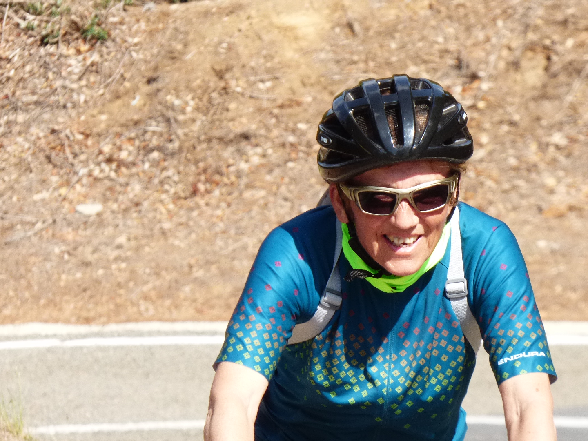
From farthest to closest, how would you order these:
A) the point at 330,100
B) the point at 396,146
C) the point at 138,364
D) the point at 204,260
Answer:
1. the point at 330,100
2. the point at 204,260
3. the point at 138,364
4. the point at 396,146

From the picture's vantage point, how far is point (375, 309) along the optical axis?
2600mm

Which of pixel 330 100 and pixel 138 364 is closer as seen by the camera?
pixel 138 364

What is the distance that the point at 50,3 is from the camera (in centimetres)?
1278

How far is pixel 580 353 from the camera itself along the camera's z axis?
6327 mm

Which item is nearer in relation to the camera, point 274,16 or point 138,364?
point 138,364

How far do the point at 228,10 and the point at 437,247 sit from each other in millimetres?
10303

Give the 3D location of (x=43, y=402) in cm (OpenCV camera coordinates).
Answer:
(-195, 142, 596)

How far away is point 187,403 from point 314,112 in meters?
5.84

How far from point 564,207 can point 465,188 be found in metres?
1.21

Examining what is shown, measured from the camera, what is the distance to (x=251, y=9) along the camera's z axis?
11925mm

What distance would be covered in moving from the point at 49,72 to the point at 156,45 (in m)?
1.81

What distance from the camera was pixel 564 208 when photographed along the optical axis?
8911mm

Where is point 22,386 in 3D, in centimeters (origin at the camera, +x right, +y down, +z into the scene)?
(-220, 135, 621)

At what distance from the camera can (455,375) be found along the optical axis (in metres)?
2.59

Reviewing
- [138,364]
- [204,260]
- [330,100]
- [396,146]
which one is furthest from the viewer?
[330,100]

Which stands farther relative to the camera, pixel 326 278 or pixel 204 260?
pixel 204 260

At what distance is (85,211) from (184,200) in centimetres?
133

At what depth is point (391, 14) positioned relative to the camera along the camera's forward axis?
11.7 m

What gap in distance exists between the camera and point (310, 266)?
100 inches

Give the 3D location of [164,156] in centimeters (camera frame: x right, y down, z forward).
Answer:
(-185, -92, 1091)

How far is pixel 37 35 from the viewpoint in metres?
12.6

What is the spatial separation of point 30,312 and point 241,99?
4600 mm
